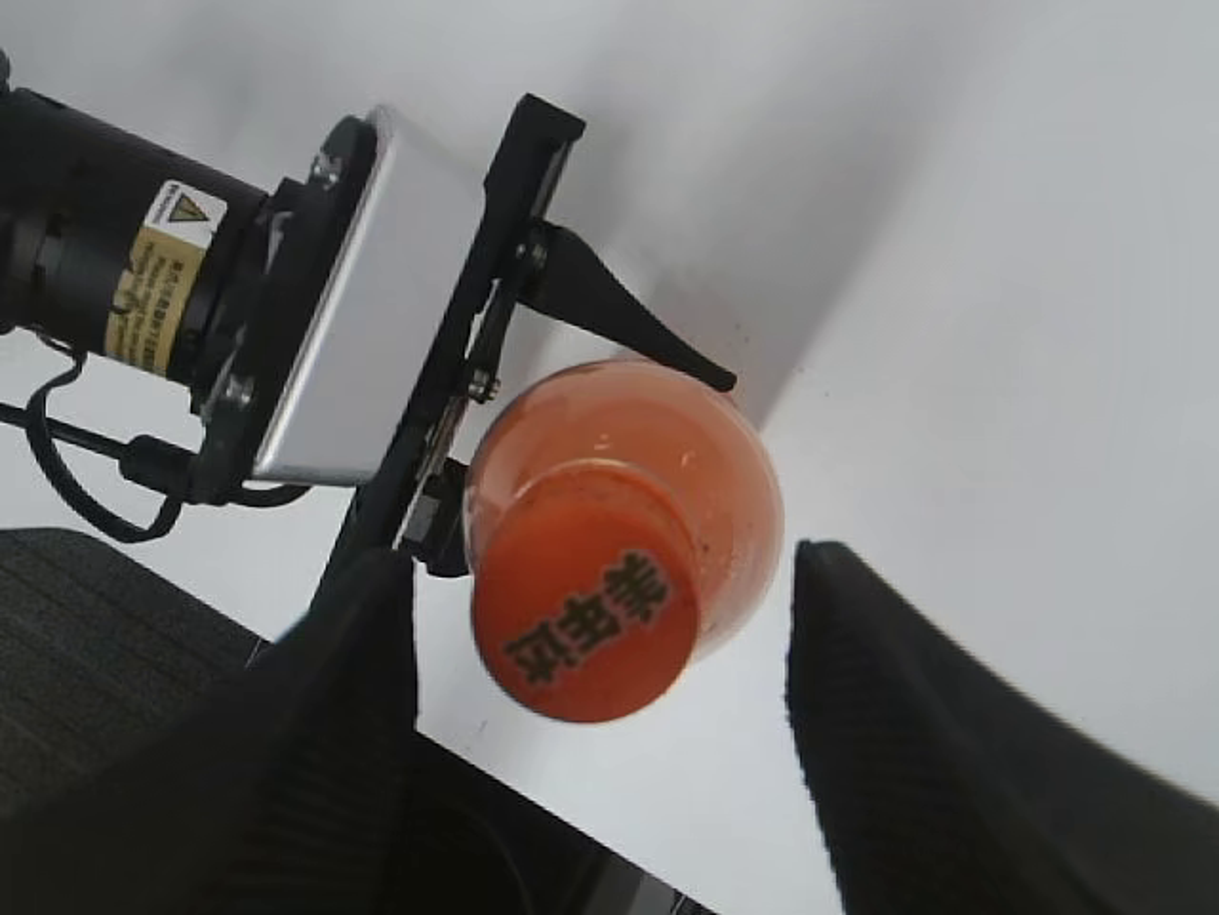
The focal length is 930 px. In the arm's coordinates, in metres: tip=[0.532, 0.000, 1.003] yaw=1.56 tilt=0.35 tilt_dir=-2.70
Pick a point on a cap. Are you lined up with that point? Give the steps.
Cap: pixel (587, 601)
Spot straight below the gripper: (605, 619)
Offset right in the image ≈ -0.001 m
Offset up in the image ≈ 0.004 m
Image right, in the arm's axes = (cos(yaw), sin(yaw)) = (cos(1.56), sin(1.56)) = (0.011, 1.000)
Image up, in the arm's axes = (-sin(yaw), cos(yaw)) = (-1.000, 0.011)
Move = offset right × image right + offset up × image up = -0.001 × (0.011, 1.000) + 0.004 × (-1.000, 0.011) = (-0.004, -0.001) m
New position = tip + move = (0.532, 0.000) + (-0.004, -0.001) = (0.528, -0.001) m
Distance to move = √((-0.004)² + (-0.001)²) = 0.004 m
Lined up (within 0.02 m)? 0.004 < 0.02, so yes
